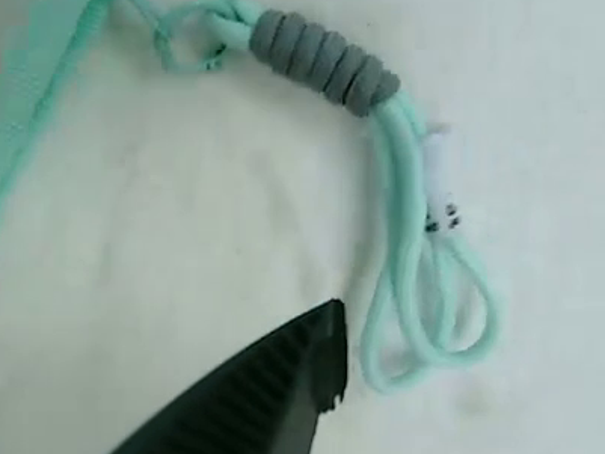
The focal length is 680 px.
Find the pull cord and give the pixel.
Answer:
(412,249)

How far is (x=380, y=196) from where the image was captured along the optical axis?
8.16 inches

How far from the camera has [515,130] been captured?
7.99 inches

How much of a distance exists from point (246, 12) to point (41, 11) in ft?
0.180

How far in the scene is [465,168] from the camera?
0.205 m

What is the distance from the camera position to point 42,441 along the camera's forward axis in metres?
0.224

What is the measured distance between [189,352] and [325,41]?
0.106 meters

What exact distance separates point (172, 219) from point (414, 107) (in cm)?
7.9

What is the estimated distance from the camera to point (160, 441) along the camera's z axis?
99 mm

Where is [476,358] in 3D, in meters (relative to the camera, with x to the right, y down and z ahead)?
(0.055, 0.042, 0.211)

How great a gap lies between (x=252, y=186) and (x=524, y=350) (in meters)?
0.104

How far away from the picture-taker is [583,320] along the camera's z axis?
0.218 meters

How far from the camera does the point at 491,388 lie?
0.224 metres

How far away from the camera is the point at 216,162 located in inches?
8.00

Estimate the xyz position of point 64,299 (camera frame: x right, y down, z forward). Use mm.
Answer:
(-70, 22, 213)
